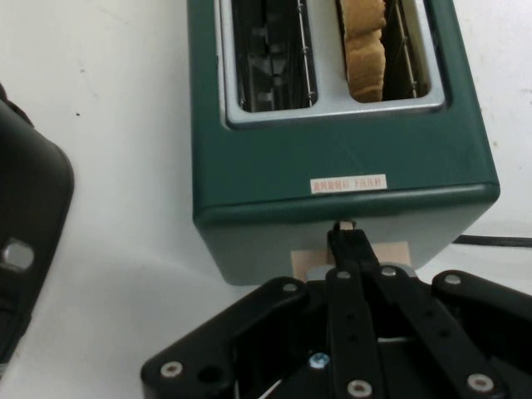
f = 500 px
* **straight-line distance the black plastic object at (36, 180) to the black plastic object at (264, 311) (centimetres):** 24.3
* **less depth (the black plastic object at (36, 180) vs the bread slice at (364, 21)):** bread slice
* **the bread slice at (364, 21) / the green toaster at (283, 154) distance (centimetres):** 5.9
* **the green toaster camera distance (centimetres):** 20.4
